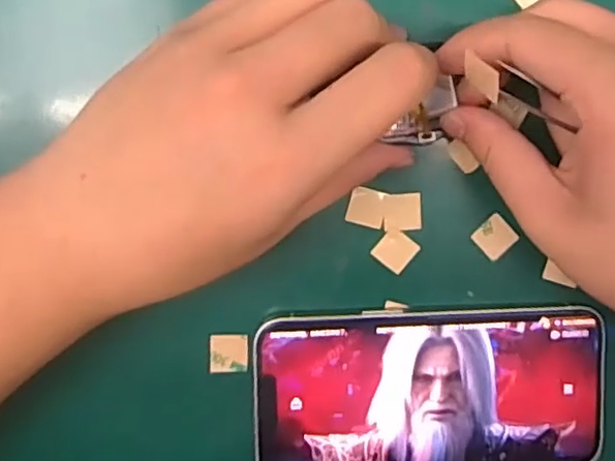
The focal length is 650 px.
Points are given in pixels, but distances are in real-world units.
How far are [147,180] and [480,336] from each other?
0.148m

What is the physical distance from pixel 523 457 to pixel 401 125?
0.494 ft

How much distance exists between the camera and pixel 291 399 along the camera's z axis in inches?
10.74

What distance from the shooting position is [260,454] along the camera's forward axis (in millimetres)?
277

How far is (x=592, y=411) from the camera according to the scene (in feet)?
0.896

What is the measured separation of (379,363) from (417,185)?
0.074 metres

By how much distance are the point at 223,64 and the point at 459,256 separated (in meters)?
0.134

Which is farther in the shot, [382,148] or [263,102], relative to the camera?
[382,148]

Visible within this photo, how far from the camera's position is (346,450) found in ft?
0.908

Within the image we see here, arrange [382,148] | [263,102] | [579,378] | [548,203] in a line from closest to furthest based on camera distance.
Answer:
[263,102]
[548,203]
[382,148]
[579,378]

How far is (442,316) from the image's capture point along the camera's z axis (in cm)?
26.7

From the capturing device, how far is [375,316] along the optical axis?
267 mm

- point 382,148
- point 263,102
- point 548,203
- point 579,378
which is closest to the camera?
point 263,102

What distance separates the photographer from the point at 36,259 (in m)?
0.216

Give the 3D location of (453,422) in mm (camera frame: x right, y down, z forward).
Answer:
(61, 80, 274)

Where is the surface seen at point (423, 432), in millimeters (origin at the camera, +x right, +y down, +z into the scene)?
(49, 84, 275)

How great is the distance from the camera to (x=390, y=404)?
274 mm

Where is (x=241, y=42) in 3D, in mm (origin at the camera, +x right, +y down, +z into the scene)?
(-19, -56, 192)

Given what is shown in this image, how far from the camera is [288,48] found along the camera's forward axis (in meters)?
0.191

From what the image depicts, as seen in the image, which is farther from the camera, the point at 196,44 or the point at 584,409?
the point at 584,409

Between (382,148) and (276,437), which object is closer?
(382,148)

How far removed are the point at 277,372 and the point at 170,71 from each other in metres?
0.131

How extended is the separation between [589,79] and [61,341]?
194mm
